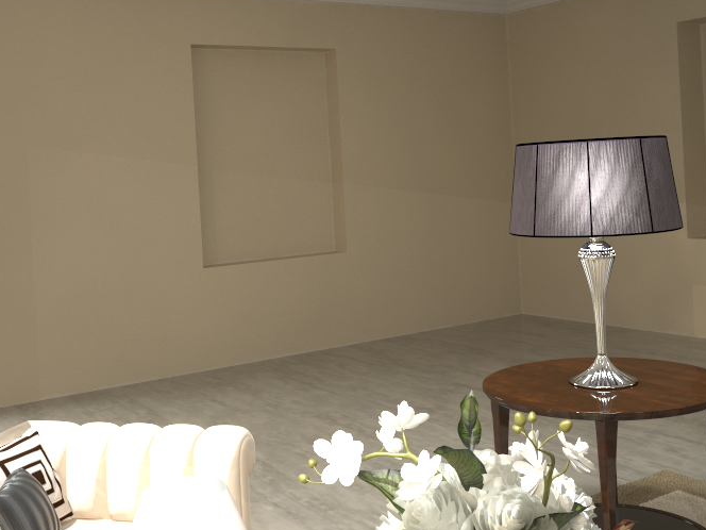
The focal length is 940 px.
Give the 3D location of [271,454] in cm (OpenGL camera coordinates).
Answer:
(-33, -77, -393)

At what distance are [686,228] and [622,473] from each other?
2768mm

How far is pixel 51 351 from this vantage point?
517 centimetres

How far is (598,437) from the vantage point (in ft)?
7.92

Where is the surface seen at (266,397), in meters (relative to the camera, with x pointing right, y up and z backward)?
(-0.45, -0.68, -4.93)

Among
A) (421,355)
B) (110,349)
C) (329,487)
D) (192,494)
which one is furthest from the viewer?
(421,355)

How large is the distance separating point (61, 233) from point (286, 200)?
152cm

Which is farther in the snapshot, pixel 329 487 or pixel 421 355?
pixel 421 355

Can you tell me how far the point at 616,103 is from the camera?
615cm

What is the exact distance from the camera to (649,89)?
19.4 ft

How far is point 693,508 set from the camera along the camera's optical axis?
3059 millimetres

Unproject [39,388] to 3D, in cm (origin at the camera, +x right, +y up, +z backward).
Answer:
(-168, -66, -514)

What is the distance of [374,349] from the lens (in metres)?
6.05

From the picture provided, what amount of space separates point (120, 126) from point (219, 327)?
52.6 inches

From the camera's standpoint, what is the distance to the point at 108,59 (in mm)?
5234

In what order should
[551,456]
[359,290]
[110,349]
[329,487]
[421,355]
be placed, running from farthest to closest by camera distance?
[359,290] > [421,355] > [110,349] > [329,487] > [551,456]

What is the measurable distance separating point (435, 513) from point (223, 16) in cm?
477

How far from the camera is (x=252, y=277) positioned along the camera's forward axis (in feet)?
19.1

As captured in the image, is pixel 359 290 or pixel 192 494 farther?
pixel 359 290

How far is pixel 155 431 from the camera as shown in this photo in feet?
7.62

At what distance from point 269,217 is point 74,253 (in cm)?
132

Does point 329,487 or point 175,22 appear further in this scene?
point 175,22

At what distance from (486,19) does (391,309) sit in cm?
224
